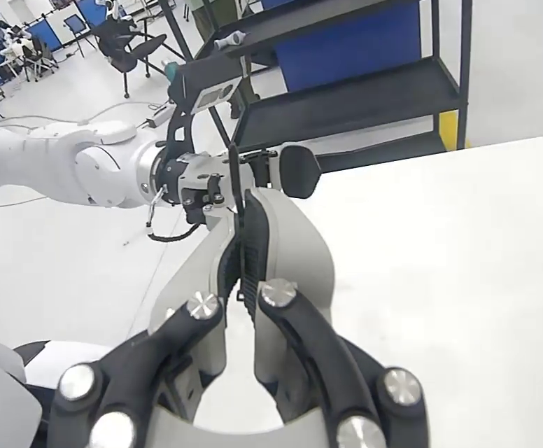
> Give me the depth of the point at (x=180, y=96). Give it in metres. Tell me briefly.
I'd say 0.279 meters.
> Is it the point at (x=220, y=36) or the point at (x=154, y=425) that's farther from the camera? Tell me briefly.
It would be the point at (x=220, y=36).
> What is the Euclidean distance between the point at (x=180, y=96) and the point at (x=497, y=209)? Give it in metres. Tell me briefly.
About 0.405 meters, straight-line.
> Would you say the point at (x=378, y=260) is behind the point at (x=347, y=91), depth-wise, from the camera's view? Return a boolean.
False
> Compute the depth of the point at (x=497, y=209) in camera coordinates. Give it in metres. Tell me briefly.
The point at (x=497, y=209) sits about 0.441 meters away.
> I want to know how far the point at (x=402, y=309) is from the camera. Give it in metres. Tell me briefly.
0.389 meters.
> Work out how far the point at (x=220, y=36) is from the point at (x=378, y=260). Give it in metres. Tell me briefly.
Estimated: 1.188 meters.
